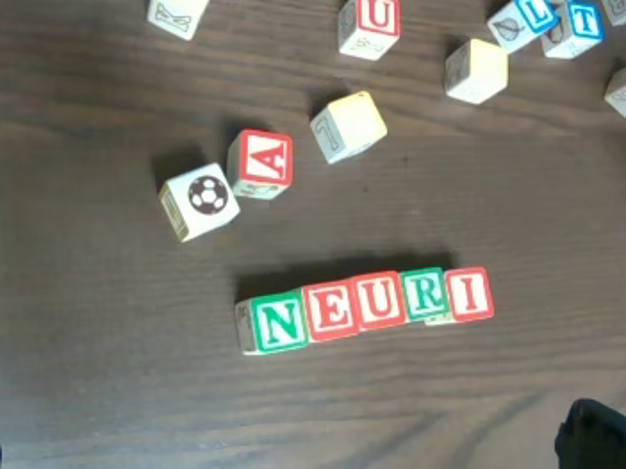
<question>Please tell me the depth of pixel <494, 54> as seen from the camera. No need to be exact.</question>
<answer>0.40 metres.</answer>
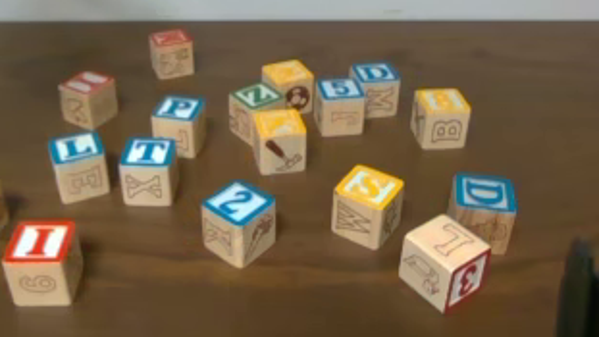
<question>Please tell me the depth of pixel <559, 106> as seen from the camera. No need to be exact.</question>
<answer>0.50 metres.</answer>
